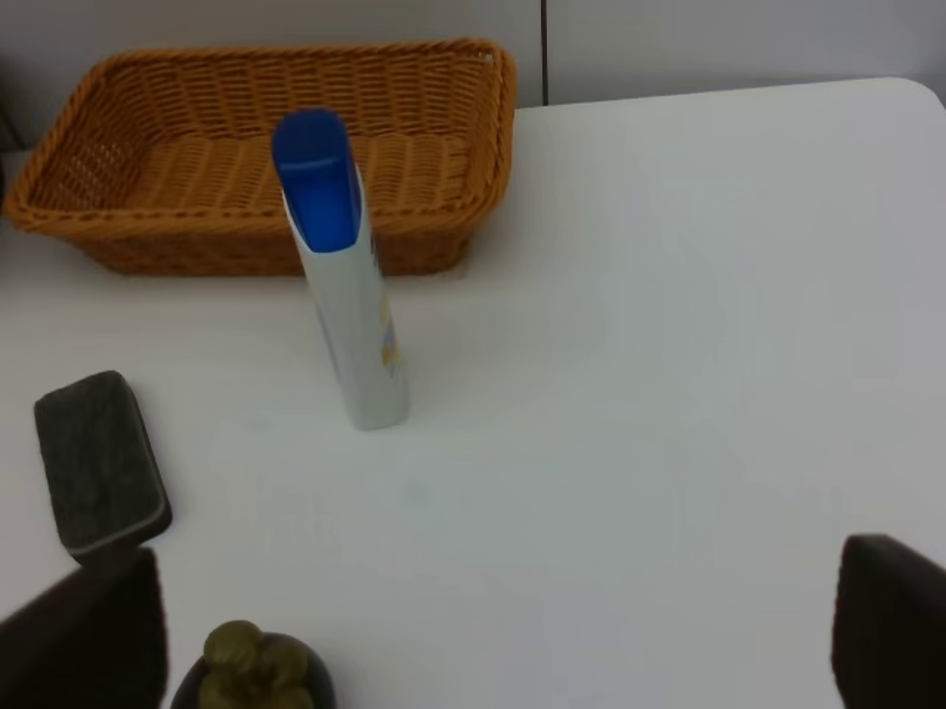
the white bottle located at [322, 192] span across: 3.1cm
